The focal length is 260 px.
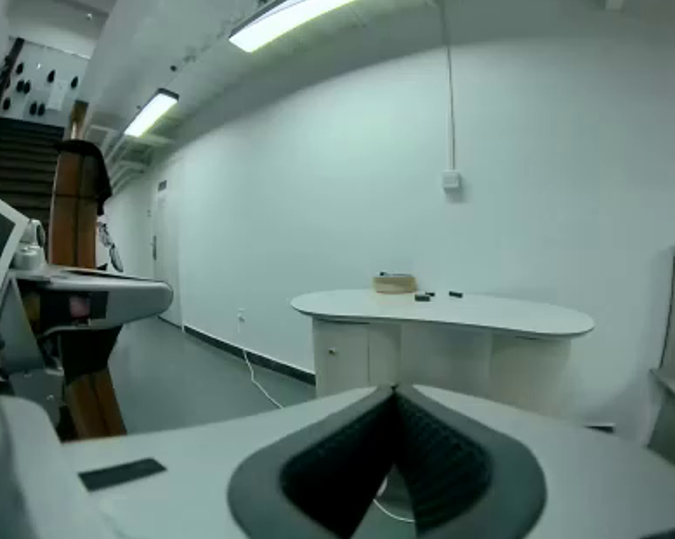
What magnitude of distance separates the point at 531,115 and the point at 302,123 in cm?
154.1

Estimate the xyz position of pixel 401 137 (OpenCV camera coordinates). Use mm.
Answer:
(354, -772, 1384)

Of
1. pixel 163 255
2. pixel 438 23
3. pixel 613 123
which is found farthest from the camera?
pixel 163 255

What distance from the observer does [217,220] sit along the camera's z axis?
2.496 meters

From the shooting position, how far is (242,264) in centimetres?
229.0

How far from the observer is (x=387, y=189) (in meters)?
1.459

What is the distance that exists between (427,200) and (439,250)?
28.6 cm

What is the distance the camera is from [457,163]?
3.983ft

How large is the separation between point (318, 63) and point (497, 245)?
1870 millimetres

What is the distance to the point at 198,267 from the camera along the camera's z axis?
276.1 centimetres

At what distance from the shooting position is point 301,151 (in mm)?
1833

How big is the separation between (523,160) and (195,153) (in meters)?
3.215

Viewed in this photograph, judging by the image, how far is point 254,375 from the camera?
2107 mm

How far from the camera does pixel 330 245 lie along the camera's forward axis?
1721 millimetres

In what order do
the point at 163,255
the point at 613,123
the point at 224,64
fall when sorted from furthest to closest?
the point at 163,255, the point at 224,64, the point at 613,123

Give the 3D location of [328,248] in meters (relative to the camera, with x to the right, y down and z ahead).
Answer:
(-0.059, -0.136, 1.732)

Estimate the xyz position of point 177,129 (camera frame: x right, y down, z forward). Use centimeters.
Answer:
(-222.4, -181.8, 312.0)

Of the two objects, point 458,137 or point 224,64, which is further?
point 224,64

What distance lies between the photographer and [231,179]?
2.345 m

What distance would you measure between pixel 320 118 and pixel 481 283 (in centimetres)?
153.9

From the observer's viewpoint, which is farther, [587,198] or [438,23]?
[438,23]

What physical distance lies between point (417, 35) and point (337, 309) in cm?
173.9
